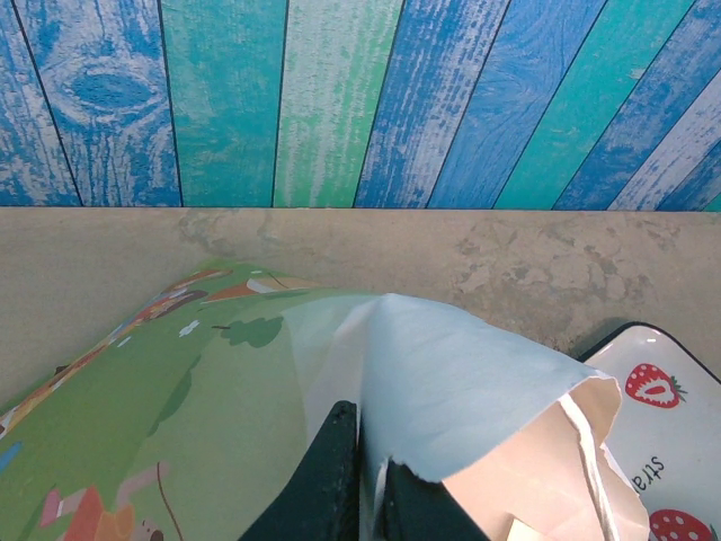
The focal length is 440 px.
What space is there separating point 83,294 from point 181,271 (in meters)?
0.080

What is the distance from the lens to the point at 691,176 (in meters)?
0.615

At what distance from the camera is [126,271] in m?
0.388

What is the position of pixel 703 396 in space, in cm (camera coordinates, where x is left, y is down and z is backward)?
(-33.7, 12.3, -42.9)

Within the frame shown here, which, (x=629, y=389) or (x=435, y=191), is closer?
(x=629, y=389)

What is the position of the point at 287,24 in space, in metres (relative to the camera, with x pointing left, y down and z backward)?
(0.061, -0.202, -0.357)

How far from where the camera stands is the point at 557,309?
1.543 feet

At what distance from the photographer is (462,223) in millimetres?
526

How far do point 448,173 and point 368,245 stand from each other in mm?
137

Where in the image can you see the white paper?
[473,372]

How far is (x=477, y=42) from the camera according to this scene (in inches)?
15.81

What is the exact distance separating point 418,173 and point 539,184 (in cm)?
17.1

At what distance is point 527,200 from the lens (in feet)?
1.904

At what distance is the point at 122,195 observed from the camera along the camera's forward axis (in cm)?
44.4

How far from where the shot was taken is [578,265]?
523 mm

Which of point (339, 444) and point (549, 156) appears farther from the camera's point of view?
point (549, 156)

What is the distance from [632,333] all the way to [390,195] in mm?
298

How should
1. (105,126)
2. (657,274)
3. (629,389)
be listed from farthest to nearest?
1. (657,274)
2. (629,389)
3. (105,126)
